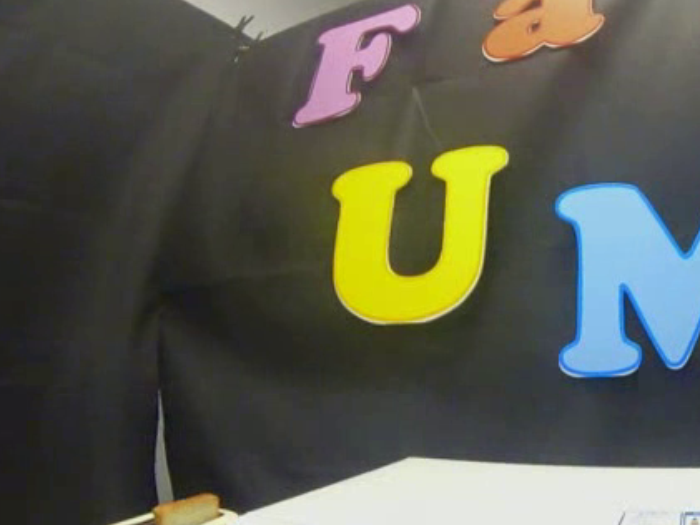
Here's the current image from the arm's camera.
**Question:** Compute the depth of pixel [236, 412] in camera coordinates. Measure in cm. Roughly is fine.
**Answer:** Estimated at 101 centimetres.

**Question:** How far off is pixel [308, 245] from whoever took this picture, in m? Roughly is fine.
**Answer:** Roughly 1.00 metres from the viewpoint.

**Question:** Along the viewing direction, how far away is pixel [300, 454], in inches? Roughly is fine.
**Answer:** Estimated at 35 inches.

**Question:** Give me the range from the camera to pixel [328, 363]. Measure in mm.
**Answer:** It's roughly 902 millimetres from the lens.

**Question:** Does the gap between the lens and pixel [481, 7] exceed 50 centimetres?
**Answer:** Yep.

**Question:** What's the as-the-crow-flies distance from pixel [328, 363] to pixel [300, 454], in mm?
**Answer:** ~189 millimetres

